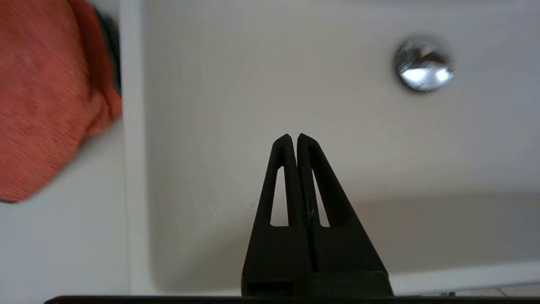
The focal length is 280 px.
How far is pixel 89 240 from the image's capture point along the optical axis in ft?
0.800

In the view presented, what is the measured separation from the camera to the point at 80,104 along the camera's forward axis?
0.674 feet

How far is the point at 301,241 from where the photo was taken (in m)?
0.081

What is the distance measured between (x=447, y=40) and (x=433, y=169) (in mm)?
163

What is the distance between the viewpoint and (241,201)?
0.880ft

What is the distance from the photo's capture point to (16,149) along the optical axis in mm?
213

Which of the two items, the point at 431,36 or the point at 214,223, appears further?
the point at 431,36

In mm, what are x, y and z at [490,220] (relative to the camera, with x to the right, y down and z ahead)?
(226, 66, 282)

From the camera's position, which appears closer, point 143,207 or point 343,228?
point 343,228

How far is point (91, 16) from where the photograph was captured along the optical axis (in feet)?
0.776

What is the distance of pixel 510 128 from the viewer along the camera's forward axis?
325mm

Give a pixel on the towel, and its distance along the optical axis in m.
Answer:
(47, 97), 0.196 m

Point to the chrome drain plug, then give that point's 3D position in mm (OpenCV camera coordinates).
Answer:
(423, 66), at (182, -108, 327)

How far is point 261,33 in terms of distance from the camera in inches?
12.19

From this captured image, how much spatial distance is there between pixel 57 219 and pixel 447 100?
43.1 cm

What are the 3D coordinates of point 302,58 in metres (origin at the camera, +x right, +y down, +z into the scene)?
(0.037, -0.113, 0.320)

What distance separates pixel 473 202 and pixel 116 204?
1.205ft

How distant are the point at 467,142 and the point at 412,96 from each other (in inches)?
3.27

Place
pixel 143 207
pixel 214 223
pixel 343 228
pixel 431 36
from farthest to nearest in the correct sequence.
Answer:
pixel 431 36
pixel 214 223
pixel 143 207
pixel 343 228
